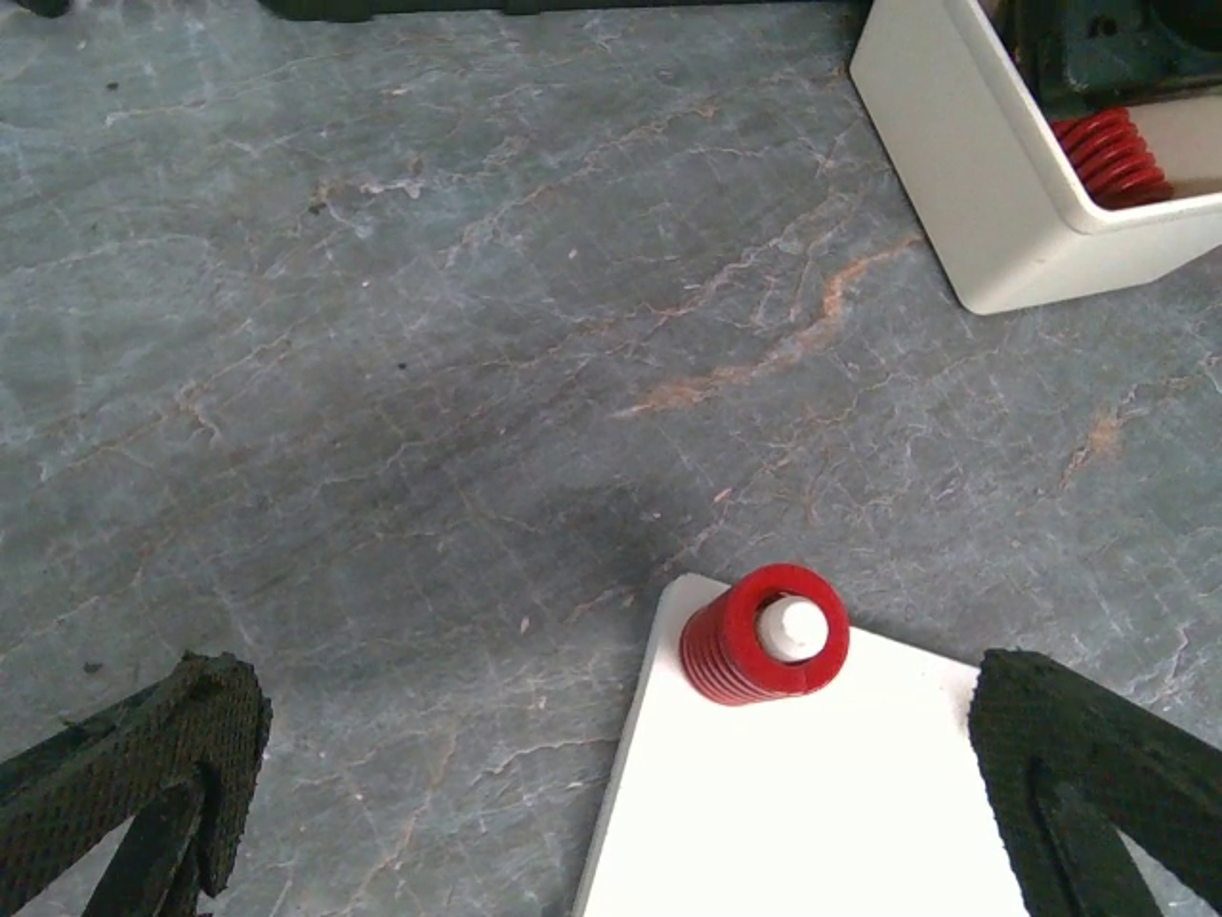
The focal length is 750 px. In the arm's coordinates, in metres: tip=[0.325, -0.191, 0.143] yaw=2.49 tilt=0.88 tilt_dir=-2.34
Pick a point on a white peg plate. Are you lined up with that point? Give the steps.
White peg plate: at (841, 822)
Spot straight below the gripper: (566, 769)
Gap right in the image ≈ 0.077 m
Gap up in the image ≈ -0.014 m
Image right, in the arm's axes = (cos(yaw), sin(yaw)) = (cos(2.49), sin(2.49)) = (-0.795, 0.606)
Image up, in the arm's axes = (-sin(yaw), cos(yaw)) = (-0.606, -0.795)
Move = gap right × image right + gap up × image up = 0.077 × (-0.795, 0.606) + (-0.014) × (-0.606, -0.795) = (-0.053, 0.058) m
Goal = tip + move = (0.325, -0.191) + (-0.053, 0.058) = (0.272, -0.133) m
Length of the move = √((-0.053)² + 0.058²) = 0.079 m
Lined up (within 0.02 m)? 0.079 ≥ 0.02, so no
